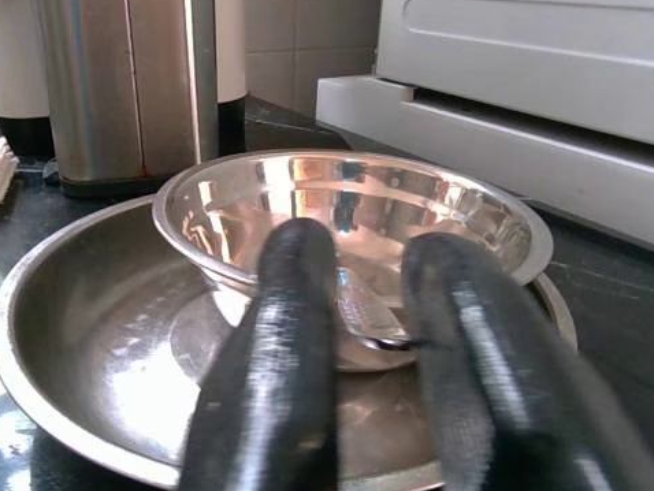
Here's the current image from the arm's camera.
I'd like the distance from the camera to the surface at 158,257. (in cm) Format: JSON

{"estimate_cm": 24.6}

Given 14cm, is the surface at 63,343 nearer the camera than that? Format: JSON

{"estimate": false}

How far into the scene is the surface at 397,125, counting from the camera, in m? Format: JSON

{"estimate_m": 0.533}

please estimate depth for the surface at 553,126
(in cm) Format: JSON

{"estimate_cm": 42.5}

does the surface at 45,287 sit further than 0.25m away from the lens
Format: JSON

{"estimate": false}

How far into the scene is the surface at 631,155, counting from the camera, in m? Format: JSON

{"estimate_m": 0.377}

